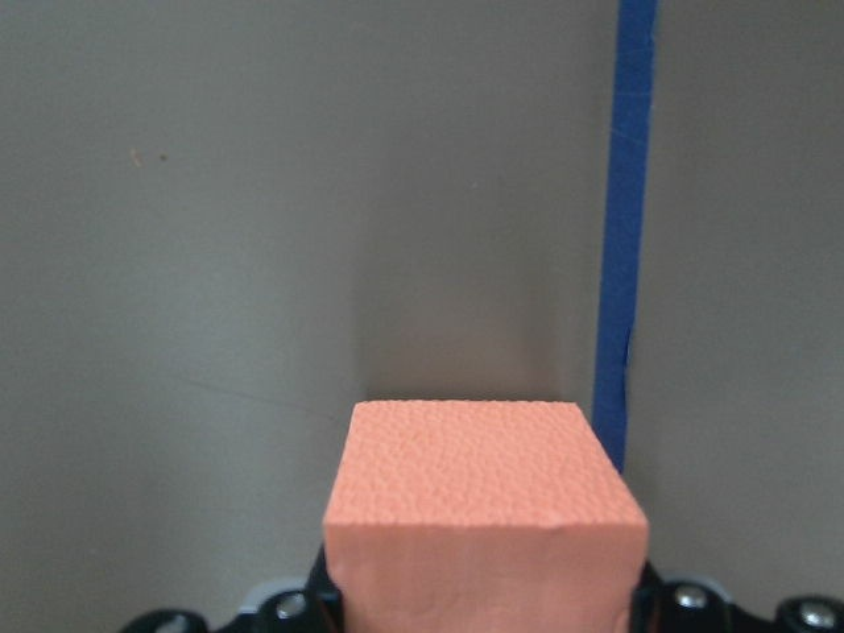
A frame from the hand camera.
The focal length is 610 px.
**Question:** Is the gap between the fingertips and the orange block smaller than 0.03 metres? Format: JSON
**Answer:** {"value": false}

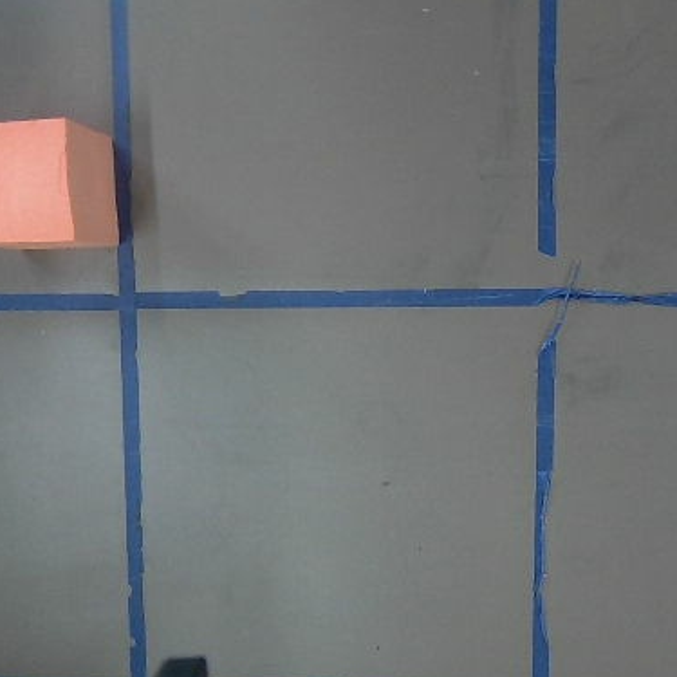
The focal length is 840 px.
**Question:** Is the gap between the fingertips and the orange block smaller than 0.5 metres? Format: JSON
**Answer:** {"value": true}

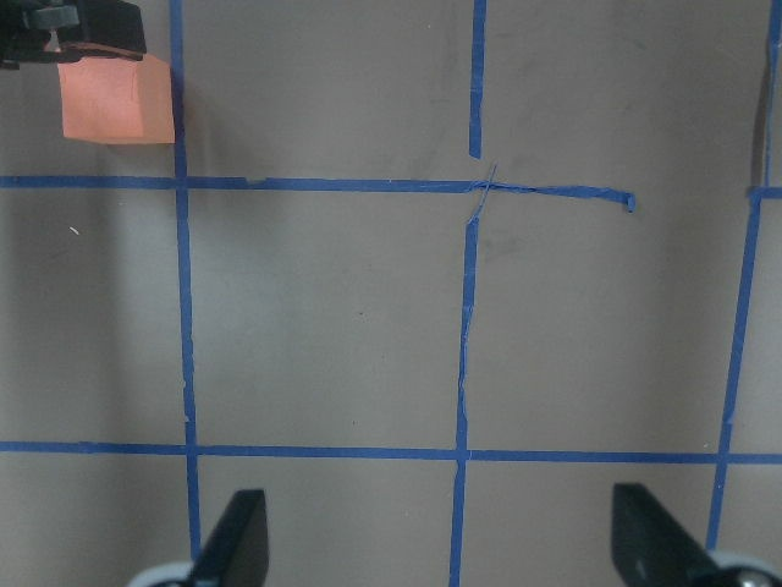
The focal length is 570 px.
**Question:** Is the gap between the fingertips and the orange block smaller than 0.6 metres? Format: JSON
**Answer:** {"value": true}

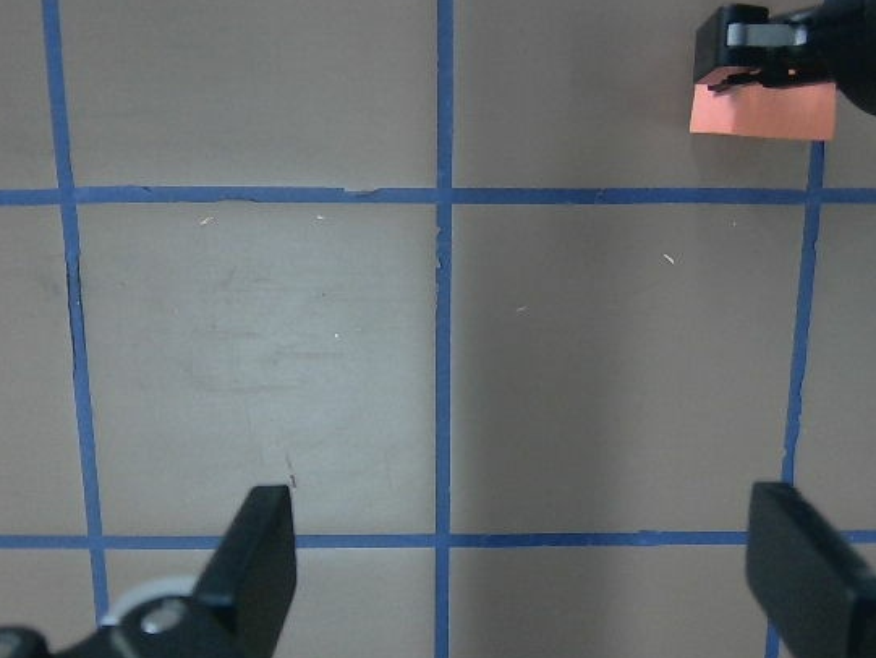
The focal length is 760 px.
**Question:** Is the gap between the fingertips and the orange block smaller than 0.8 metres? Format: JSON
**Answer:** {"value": true}

